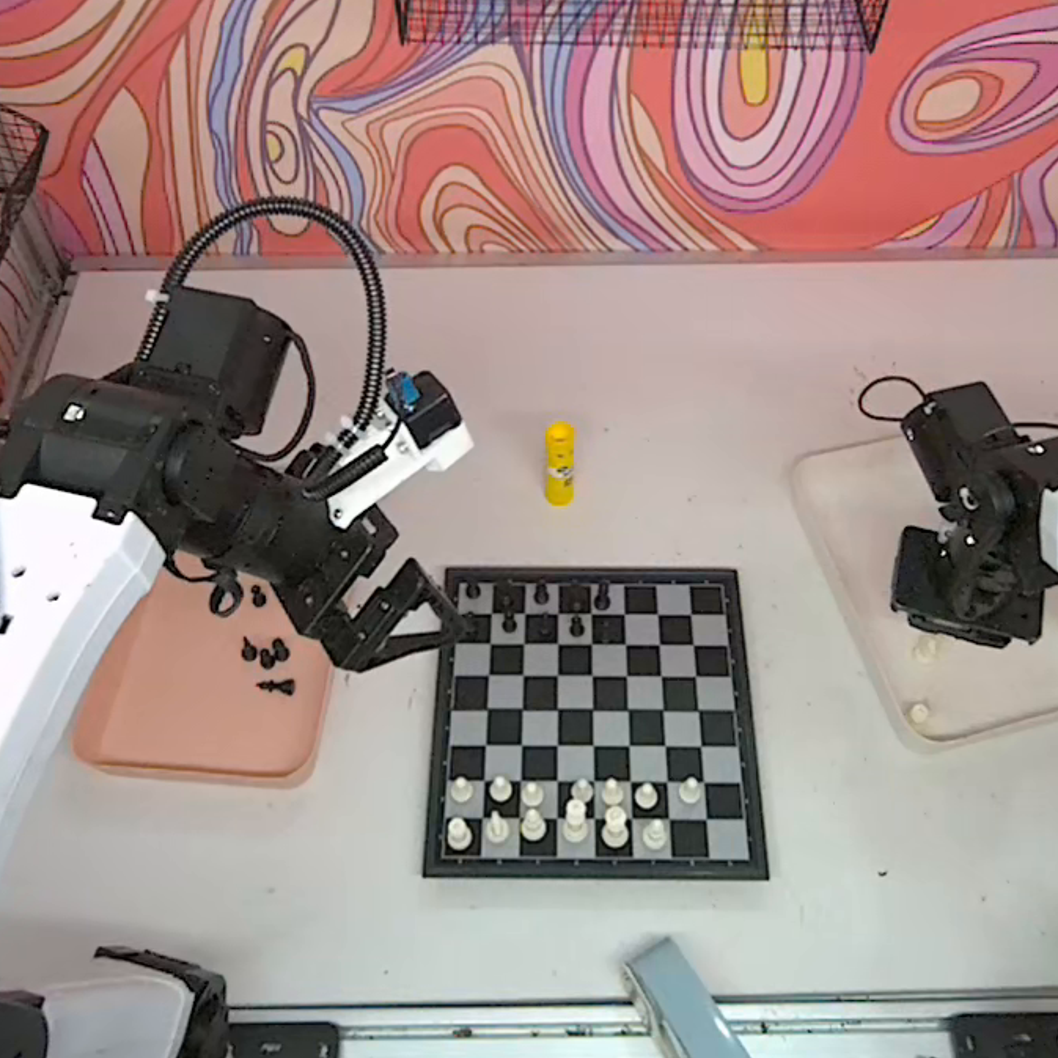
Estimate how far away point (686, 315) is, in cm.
124.1
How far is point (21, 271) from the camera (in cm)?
122.1
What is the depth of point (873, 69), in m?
1.127
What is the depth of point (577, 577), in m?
0.961
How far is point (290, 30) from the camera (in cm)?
106.8
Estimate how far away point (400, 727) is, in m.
0.915
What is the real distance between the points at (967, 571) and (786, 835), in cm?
25.4
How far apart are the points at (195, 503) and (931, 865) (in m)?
0.625
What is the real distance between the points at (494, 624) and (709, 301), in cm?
47.9
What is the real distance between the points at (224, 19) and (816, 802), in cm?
84.3
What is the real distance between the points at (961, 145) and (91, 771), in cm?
98.3
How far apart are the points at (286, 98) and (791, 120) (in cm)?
50.0
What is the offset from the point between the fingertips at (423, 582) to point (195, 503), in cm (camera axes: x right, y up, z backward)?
-8.1, 7.1, 19.3
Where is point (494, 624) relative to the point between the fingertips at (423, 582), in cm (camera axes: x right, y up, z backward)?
3.2, -7.7, -22.9
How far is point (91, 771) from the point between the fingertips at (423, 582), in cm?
35.5
